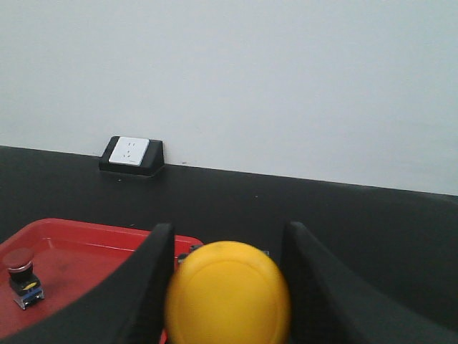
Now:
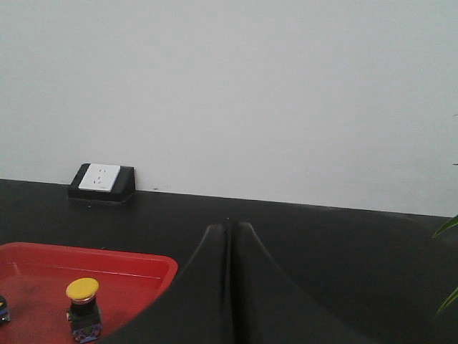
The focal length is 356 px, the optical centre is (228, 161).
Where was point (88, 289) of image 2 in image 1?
hidden
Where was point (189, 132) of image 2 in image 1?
[218, 106]
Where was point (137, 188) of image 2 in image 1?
[165, 162]
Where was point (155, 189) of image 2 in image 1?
[184, 163]
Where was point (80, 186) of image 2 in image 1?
[110, 160]
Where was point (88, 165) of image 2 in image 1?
[117, 138]
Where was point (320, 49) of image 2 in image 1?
[363, 16]
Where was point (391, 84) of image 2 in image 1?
[440, 55]
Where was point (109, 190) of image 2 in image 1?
[138, 164]
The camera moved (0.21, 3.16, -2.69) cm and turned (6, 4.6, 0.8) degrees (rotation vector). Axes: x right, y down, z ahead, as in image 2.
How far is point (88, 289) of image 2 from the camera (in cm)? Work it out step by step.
Match in image 1: hidden, so can't triangulate
Depth ≈ 45.4 cm
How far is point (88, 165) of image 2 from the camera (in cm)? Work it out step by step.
Match in image 1: (117, 138)
Lens distortion: small
With the camera's turn undone = (117, 138) rotated by (-6, -4.6, -0.8) degrees = (85, 177)
Shift in y = 177 - 165 = 12 px
Pixels from centre = 177 - 161 = 16 px
Depth = (focal length * move down - pixels from centre * move ahead) / shift = (356 * 3.16 - 16 * (-2.69)) / 12 = (1124.96 - (-43.04)) / 12 = 1168 / 12 = 97.3 cm
